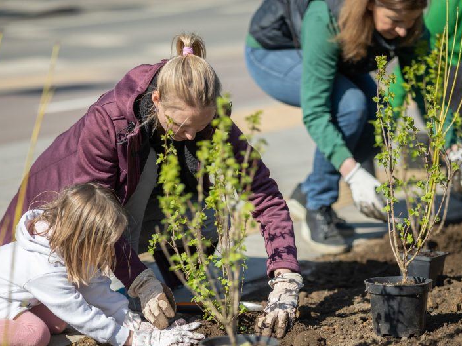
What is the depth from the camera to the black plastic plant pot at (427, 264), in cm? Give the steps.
Opposite edges: (409, 263), (443, 272)
Actual size across the view ≈ 18.5 cm
Apparent size = √((443 − 409)² + (272 − 263)²) = 35 px
Focal length ≈ 700 px
Depth = focal length × actual size / apparent size = 700 × 18.5 / 35 = 370.0 cm
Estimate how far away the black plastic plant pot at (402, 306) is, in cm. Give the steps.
Opposite edges: (364, 283), (432, 283)
Actual size across the view ≈ 29.0 cm
Apparent size = 432 − 364 = 68 px
Depth = focal length × actual size / apparent size = 700 × 29.0 / 68 = 298.5 cm
